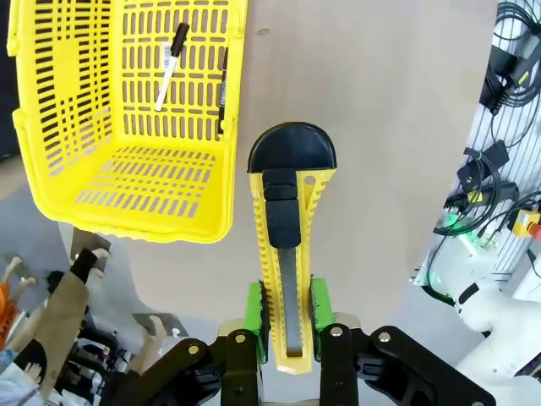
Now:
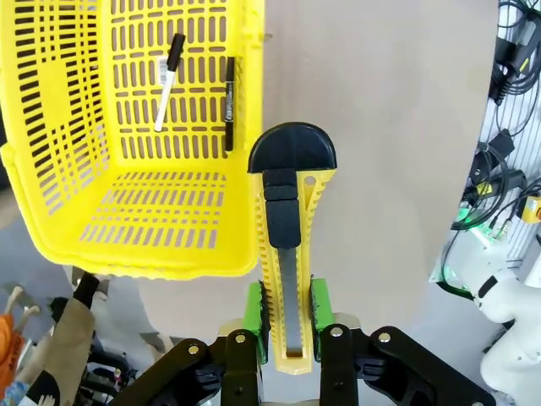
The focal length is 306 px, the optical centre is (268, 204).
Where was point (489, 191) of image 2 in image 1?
[480, 200]
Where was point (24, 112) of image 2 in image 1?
[38, 82]
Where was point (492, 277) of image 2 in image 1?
[474, 285]
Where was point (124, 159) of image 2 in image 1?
[125, 134]
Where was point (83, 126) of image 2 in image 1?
[89, 100]
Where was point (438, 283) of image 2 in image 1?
[423, 287]
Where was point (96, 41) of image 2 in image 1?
[109, 25]
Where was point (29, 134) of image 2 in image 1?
[40, 102]
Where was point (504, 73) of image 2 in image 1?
[503, 84]
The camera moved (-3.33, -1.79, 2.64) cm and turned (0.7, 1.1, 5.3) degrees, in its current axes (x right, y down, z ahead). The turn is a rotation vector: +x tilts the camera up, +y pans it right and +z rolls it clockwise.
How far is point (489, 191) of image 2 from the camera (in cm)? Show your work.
Same point in image 1: (480, 200)
Lens distortion: too large to triangulate
Depth by eye ≈ 59.1 cm
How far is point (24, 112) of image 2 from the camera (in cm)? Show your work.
Same point in image 1: (38, 82)
Lens distortion: too large to triangulate
Depth by eye ≈ 23.3 cm
